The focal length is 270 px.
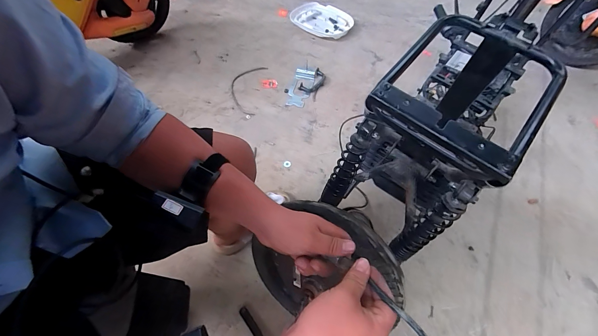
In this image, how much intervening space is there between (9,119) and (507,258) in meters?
1.140

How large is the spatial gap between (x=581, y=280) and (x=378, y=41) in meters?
1.318

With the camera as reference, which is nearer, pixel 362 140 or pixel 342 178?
pixel 362 140

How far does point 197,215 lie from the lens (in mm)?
342

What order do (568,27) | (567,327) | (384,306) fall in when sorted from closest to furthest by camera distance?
(384,306) < (567,327) < (568,27)

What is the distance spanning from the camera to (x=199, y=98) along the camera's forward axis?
1.235 metres

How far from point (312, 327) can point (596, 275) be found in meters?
1.049

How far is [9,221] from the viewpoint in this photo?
0.281m

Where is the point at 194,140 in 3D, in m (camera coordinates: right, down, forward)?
(-0.145, -0.038, 0.381)

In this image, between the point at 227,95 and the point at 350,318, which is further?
the point at 227,95

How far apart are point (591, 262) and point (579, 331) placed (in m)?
0.224

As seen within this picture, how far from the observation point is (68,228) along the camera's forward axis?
14.63 inches

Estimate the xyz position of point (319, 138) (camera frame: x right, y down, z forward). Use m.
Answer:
(0.082, -0.120, 1.119)

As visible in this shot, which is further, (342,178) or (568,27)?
(568,27)

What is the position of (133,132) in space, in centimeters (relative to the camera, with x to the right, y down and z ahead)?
(-20.9, -4.5, 34.7)

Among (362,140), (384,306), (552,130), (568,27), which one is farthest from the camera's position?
(568,27)

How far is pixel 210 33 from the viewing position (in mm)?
1490

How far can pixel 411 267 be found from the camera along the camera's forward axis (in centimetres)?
85.4

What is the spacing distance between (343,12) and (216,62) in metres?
0.764

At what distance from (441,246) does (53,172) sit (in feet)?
3.157

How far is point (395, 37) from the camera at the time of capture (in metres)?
1.560

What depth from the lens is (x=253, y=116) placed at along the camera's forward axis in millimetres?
1186

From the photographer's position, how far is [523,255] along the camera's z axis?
863mm
